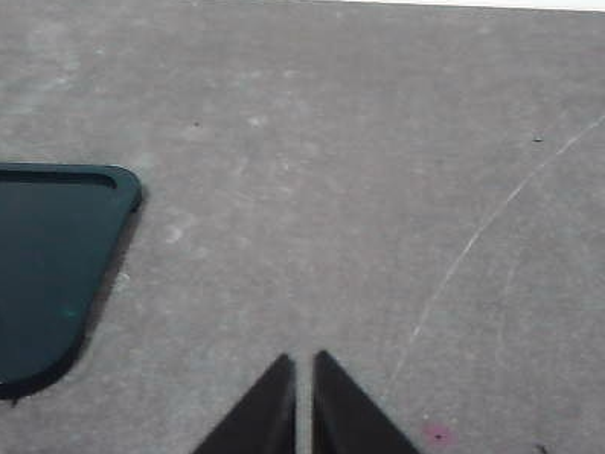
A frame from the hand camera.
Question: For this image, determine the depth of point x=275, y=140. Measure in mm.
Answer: 434 mm

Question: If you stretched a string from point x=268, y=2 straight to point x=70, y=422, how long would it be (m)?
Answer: 0.505 m

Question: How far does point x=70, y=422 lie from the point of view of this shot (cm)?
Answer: 25.2 cm

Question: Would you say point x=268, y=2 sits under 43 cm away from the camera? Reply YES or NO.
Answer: NO

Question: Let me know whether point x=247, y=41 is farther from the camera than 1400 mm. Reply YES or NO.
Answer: NO

